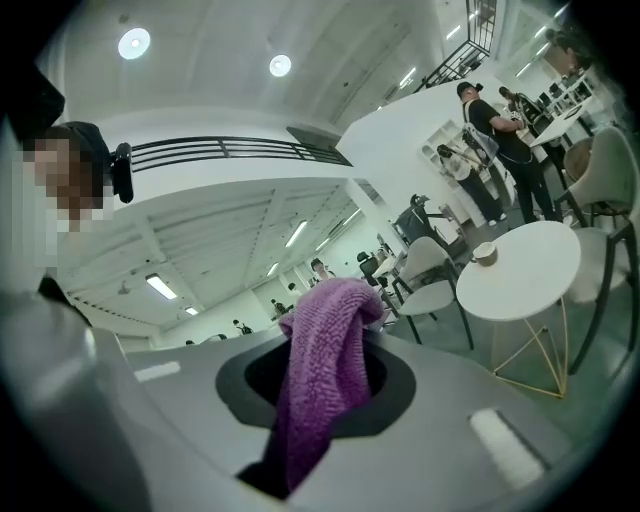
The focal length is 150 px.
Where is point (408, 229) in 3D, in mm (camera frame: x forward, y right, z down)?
(1730, 1084, -303)

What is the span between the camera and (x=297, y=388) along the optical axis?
6.1 centimetres

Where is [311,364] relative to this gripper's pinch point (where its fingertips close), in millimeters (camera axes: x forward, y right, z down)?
(-42, 2, 1)

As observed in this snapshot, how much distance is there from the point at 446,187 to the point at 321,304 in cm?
332.3

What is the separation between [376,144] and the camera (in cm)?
268.3

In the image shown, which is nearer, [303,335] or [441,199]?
[303,335]

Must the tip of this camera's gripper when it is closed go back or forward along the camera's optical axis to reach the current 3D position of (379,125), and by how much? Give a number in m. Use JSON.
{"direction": "forward", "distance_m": 2.363}

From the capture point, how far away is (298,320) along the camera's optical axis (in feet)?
0.261

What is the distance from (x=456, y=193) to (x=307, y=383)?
3.356m

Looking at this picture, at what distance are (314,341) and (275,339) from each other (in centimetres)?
2.3

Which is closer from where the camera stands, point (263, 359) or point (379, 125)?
point (263, 359)

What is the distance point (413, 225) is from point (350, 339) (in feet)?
6.442

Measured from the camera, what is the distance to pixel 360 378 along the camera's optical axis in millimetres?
66

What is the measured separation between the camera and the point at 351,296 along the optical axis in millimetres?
82

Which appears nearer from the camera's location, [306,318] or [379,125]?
[306,318]

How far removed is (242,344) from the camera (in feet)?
0.225

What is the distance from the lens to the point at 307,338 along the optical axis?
0.232ft

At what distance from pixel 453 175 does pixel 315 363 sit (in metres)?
3.382

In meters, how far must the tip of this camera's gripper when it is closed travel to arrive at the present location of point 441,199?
3.303

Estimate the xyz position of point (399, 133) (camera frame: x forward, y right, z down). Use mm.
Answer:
(2313, 1524, -2349)

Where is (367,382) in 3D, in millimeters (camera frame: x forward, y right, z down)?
(66, 25, 70)

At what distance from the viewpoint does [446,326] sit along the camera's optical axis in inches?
41.72

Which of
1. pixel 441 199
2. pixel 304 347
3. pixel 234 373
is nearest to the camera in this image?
pixel 234 373

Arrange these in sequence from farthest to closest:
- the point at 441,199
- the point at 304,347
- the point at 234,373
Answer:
the point at 441,199, the point at 304,347, the point at 234,373

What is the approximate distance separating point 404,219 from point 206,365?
6.877 ft

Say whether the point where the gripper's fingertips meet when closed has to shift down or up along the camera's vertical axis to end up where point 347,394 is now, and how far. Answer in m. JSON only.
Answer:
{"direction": "down", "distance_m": 0.021}

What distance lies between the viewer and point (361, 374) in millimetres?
66
